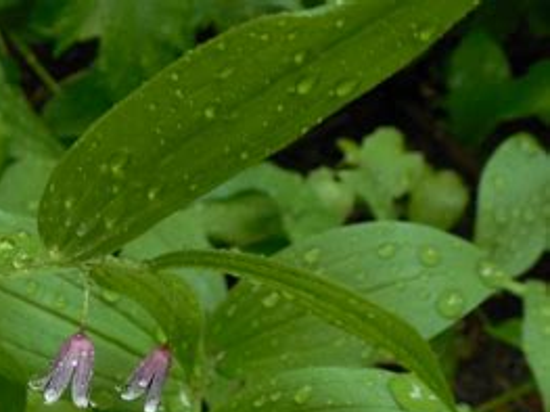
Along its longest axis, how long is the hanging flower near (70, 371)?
1.1 centimeters
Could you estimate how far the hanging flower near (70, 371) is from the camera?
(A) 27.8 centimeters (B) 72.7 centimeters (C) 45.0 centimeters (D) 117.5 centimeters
A
